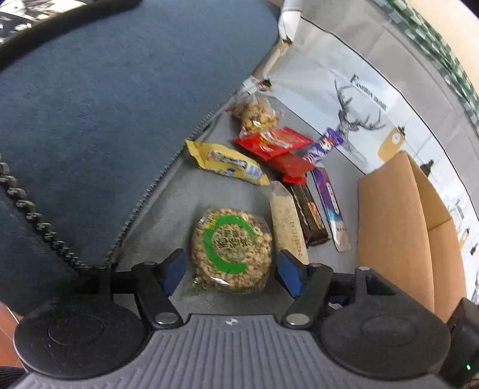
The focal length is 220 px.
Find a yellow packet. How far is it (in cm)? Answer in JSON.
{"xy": [213, 157], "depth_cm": 23.4}
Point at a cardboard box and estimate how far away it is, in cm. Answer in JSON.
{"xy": [408, 241], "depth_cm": 23.5}
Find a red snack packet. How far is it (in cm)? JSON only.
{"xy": [275, 142], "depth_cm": 32.4}
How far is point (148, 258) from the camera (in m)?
0.186
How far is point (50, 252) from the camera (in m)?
0.067
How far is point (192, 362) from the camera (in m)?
0.043
